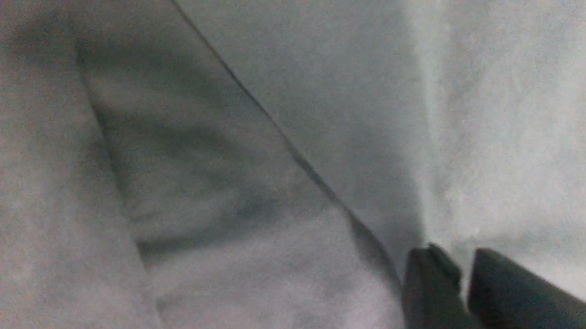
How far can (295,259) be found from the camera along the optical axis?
0.488 feet

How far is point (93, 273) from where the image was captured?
133 mm

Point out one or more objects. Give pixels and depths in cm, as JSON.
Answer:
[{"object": "shirt", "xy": [229, 183], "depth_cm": 13.9}]

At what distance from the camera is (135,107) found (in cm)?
12.9

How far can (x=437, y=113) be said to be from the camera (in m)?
0.15

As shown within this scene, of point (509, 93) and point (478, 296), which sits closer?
point (478, 296)

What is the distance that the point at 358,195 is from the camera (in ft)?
0.49

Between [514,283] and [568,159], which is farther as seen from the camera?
[568,159]

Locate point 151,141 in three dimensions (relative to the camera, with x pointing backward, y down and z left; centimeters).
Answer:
(-13.2, -1.0, 4.7)

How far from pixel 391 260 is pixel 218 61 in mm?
94

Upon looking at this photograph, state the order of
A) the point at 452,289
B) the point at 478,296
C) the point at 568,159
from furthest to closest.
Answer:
1. the point at 568,159
2. the point at 478,296
3. the point at 452,289

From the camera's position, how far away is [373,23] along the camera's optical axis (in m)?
0.14

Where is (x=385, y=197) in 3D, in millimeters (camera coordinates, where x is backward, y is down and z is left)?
(-150, 9, -30)

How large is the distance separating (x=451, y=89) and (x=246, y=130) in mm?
76

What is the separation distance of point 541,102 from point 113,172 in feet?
0.52

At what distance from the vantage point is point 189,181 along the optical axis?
13.6 cm

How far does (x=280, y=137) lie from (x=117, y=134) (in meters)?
0.05

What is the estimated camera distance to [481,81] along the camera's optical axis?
0.506 ft
